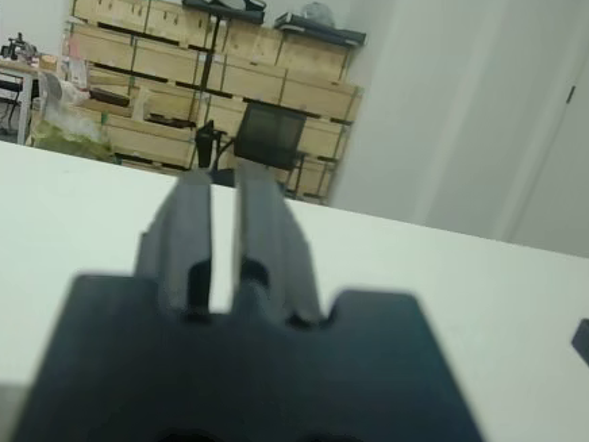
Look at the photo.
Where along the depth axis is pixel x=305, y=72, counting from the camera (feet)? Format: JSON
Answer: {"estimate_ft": 9.3}
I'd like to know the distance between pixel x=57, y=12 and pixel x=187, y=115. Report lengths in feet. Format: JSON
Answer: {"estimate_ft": 6.0}
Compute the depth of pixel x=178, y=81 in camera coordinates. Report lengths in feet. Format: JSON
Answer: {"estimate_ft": 9.2}
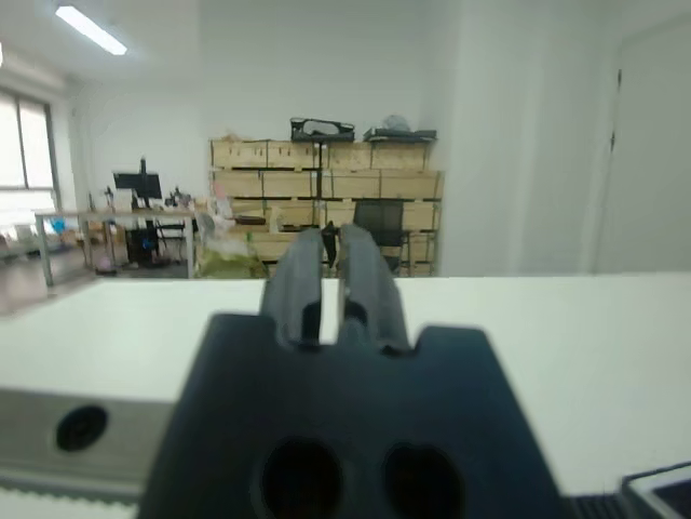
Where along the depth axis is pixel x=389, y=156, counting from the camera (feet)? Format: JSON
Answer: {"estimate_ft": 9.2}
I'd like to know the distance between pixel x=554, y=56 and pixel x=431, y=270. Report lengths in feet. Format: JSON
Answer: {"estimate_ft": 6.0}
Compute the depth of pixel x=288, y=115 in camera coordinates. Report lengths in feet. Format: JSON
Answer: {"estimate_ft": 9.8}
